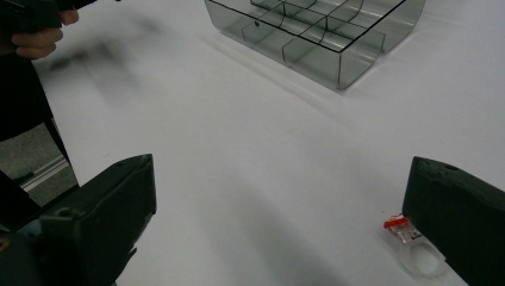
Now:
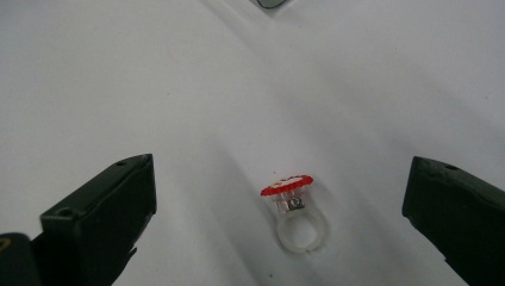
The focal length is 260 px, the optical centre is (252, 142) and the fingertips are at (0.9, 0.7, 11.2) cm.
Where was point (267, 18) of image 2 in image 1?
[339, 96]
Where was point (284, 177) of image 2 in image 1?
[394, 214]
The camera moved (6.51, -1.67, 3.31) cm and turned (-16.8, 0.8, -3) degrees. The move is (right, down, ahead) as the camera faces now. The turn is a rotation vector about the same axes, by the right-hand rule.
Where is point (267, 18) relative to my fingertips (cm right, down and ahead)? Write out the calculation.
Match in image 1: (339, 96)
Lens distortion: small
Without the rotation = (339, 96) rotated by (16.8, -0.8, 3) degrees = (348, 16)
Disparity in x = 348 - 267 = 81 px
Pixels from centre = 348 - 252 = 96 px
Depth = (focal length * move right - pixels from centre * move ahead) / disparity = (260 * 6.51 - 96 * 3.31) / 81 = (1692.6 - 317.76) / 81 = 1374.84 / 81 = 17.0 cm
Right of the camera = (x - centre x) * depth / focal length = (267 - 252) * 17.0 / 260 = 1.0 cm
Down from the camera = (y - centre y) * depth / focal length = (18 - 142) * 17.0 / 260 = -8.1 cm
From the fingertips = (right, down, depth) - fingertips = (1.0, -8.1, 17.0) - (0.9, 0.7, 11.2) = (0.1, -8.8, 5.8) cm
Between the fingers? no
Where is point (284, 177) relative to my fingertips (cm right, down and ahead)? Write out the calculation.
Match in image 1: (394, 214)
Lens distortion: small
Without the rotation = (394, 214) rotated by (16.8, -0.8, 3) degrees = (382, 143)
Disparity in x = 382 - 284 = 98 px
Pixels from centre = 382 - 252 = 130 px
Depth = (focal length * move right - pixels from centre * move ahead) / disparity = (260 * 6.51 - 130 * 3.31) / 98 = (1692.6 - 430.3) / 98 = 1262.3 / 98 = 12.9 cm
Right of the camera = (x - centre x) * depth / focal length = (284 - 252) * 12.9 / 260 = 1.6 cm
Down from the camera = (y - centre y) * depth / focal length = (177 - 142) * 12.9 / 260 = 1.7 cm
From the fingertips = (right, down, depth) - fingertips = (1.6, 1.7, 12.9) - (0.9, 0.7, 11.2) = (0.7, 1.0, 1.7) cm
Between the fingers? maybe
